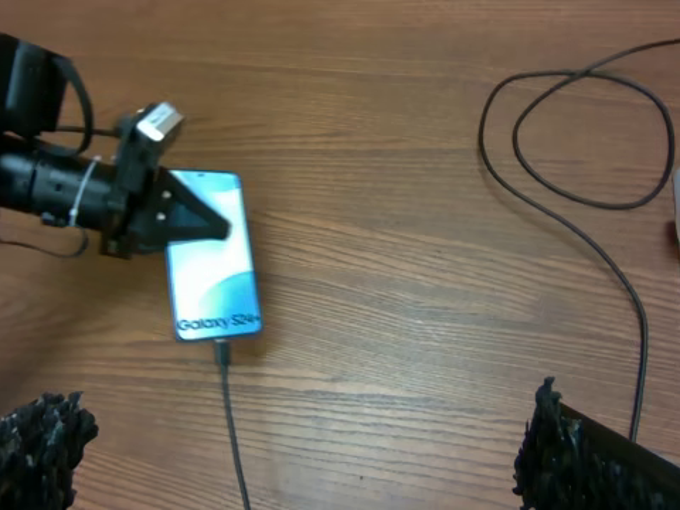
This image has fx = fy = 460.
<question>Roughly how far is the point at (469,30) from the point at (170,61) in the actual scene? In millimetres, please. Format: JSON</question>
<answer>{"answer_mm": 408}</answer>
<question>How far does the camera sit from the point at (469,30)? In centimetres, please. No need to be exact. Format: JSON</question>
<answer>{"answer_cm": 60}</answer>
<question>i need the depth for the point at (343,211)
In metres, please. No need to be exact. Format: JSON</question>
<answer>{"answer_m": 0.52}</answer>
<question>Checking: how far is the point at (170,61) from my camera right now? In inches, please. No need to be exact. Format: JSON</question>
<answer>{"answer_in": 25}</answer>
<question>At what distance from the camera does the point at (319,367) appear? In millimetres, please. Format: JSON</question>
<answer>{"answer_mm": 453}</answer>
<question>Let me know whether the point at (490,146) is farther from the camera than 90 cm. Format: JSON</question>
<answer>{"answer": false}</answer>
